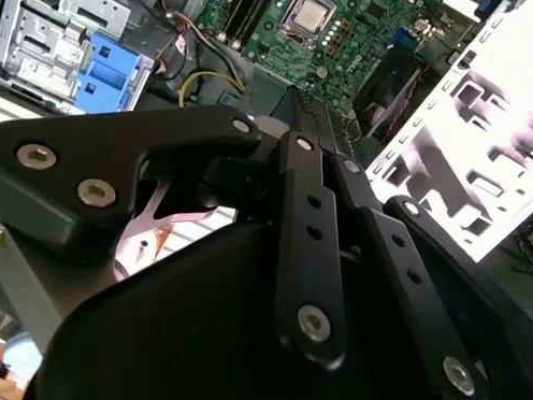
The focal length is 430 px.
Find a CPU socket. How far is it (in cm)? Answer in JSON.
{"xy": [308, 15], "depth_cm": 52.1}
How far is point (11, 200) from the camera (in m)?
0.069
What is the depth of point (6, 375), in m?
1.022
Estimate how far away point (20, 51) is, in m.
0.406
